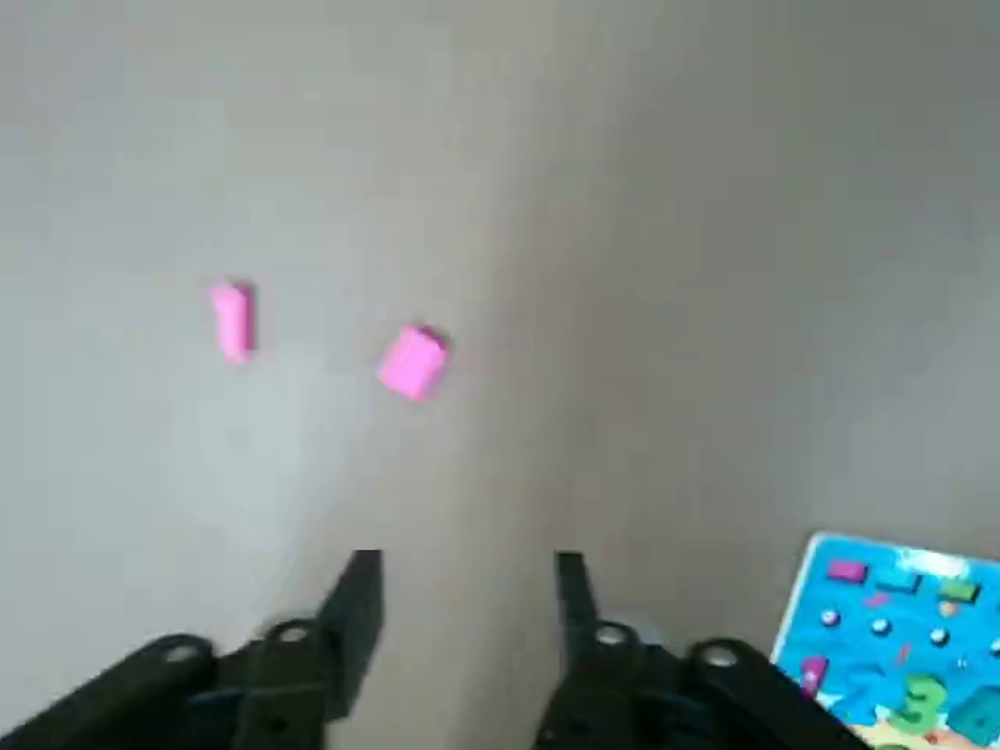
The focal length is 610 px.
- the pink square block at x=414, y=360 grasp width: 2.9 centimetres.
